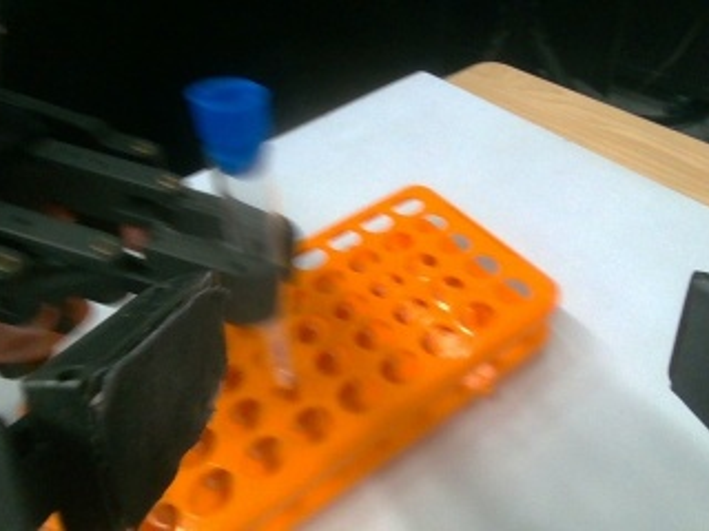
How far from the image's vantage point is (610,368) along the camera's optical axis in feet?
0.790

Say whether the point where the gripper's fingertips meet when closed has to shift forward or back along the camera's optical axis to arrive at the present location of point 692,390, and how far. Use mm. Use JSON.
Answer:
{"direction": "back", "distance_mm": 34}

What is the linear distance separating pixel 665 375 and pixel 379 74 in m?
1.136

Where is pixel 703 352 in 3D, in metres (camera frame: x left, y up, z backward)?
(-0.058, -0.015, -0.074)

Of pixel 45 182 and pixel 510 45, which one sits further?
pixel 510 45

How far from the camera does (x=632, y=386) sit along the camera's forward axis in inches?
9.13

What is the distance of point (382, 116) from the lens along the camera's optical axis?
0.468m

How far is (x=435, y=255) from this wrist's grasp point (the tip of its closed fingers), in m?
0.148

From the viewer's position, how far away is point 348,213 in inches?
14.66

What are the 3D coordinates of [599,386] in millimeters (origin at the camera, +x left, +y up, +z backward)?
(-126, -62, -236)

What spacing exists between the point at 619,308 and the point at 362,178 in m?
0.223

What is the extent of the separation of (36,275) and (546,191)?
315 mm

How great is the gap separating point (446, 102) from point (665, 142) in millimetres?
199

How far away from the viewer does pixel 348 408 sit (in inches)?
8.28

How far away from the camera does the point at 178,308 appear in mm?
74

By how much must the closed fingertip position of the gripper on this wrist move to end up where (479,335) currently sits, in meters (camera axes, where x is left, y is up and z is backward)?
(-0.038, -0.026, -0.105)

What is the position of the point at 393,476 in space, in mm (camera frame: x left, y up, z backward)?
(-19, -101, -228)

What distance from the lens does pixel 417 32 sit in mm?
1270

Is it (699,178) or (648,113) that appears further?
(648,113)

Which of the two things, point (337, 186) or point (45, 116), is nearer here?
point (45, 116)

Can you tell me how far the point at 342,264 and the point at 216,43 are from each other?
30.83 inches

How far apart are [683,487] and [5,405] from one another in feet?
1.202

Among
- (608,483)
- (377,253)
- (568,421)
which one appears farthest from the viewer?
(377,253)

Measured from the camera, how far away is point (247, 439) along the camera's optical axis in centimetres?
20.5

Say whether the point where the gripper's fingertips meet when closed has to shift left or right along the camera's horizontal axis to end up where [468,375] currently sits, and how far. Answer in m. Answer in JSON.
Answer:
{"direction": "right", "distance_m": 0.033}

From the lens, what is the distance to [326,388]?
21.4cm

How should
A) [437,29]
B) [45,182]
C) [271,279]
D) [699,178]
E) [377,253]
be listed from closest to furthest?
1. [271,279]
2. [45,182]
3. [377,253]
4. [699,178]
5. [437,29]
